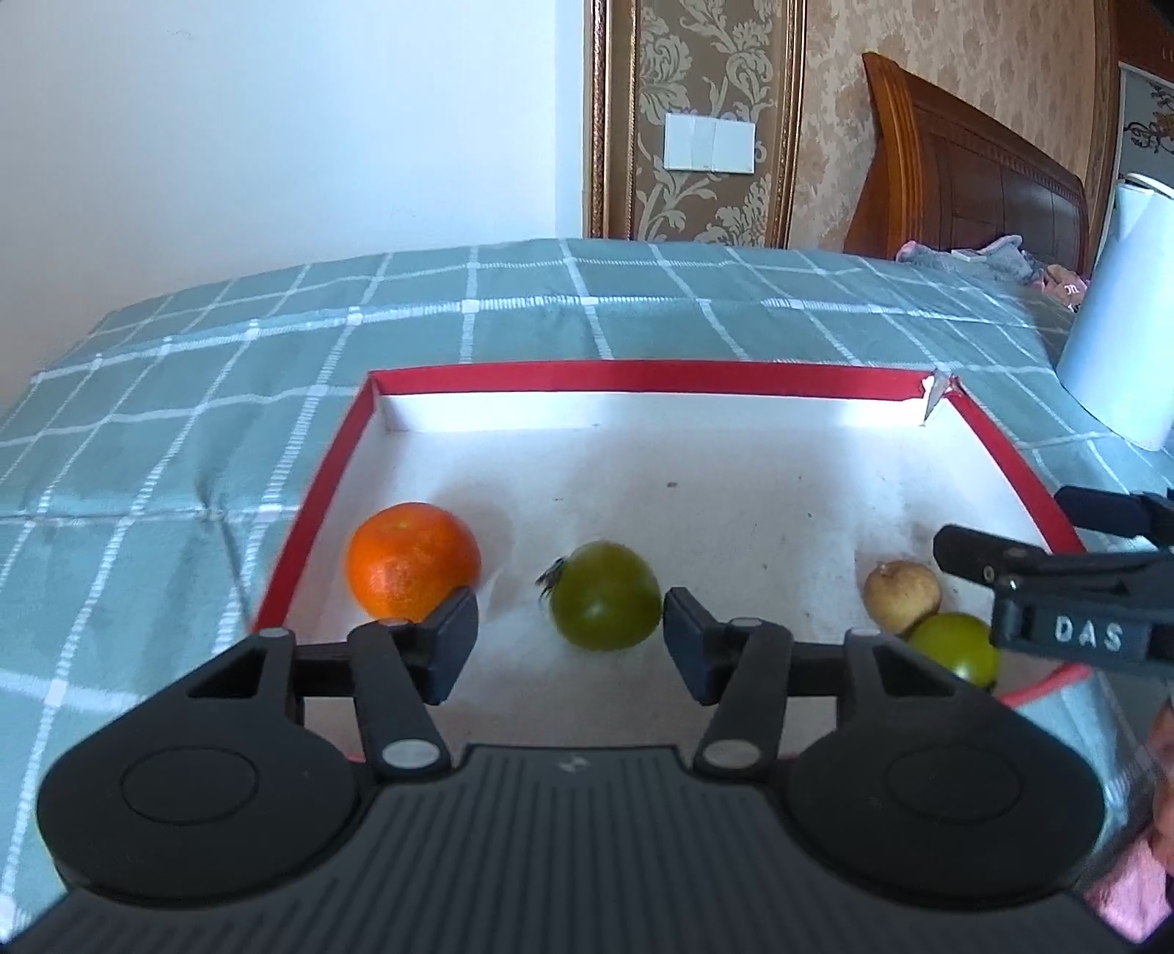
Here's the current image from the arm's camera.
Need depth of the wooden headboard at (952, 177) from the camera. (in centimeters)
About 87.4 cm.

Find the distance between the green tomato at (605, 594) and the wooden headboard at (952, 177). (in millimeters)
About 1296 mm.

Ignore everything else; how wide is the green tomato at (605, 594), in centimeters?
About 3.3 cm.

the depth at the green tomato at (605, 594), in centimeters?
About 15.4 cm.

